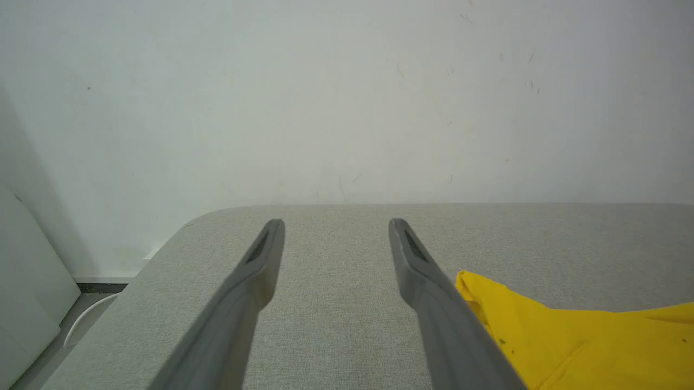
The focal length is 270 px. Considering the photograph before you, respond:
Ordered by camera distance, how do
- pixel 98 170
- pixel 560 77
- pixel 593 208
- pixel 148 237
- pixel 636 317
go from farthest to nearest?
pixel 148 237, pixel 98 170, pixel 560 77, pixel 593 208, pixel 636 317

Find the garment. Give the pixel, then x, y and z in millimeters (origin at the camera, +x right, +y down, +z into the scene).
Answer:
(585, 341), at (212, 135, 221)

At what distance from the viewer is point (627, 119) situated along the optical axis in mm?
582

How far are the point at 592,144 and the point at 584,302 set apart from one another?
1.784 ft

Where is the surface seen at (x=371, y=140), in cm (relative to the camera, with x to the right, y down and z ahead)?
(5.9, -11.0, 61.0)

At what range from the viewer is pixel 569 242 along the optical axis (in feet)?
1.152

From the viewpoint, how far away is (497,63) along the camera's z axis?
0.524 meters

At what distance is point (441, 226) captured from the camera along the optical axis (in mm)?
408

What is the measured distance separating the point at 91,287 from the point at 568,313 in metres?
1.127

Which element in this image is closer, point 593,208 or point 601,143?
point 593,208

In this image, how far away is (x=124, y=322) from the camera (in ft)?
0.910

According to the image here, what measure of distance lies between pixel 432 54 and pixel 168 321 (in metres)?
0.594

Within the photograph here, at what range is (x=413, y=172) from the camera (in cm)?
64.9

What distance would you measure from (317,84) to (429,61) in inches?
8.99

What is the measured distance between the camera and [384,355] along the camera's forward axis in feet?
0.753

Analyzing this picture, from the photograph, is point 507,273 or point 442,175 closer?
point 507,273

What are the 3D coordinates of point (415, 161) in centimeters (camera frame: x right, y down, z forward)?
(16.7, -6.4, 63.5)

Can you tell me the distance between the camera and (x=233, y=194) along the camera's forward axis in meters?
0.679
